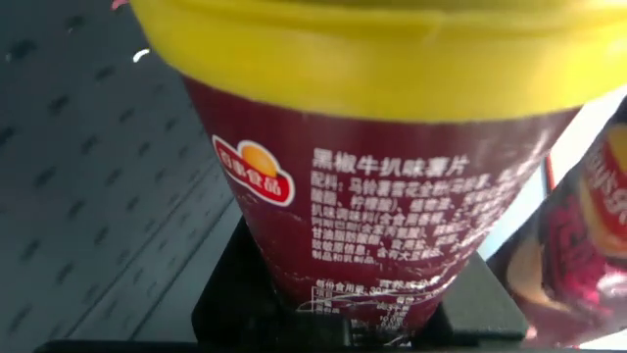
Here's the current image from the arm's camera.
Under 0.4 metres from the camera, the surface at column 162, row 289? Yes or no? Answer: Yes
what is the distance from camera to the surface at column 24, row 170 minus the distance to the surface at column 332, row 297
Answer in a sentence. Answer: I'd say 0.070 metres.
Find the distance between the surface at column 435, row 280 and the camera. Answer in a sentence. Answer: The surface at column 435, row 280 sits about 0.058 metres away.
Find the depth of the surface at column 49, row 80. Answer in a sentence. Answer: Its depth is about 0.133 metres.
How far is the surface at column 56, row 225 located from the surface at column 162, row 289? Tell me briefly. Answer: Just about 0.110 metres.
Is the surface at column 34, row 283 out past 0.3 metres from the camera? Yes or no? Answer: No
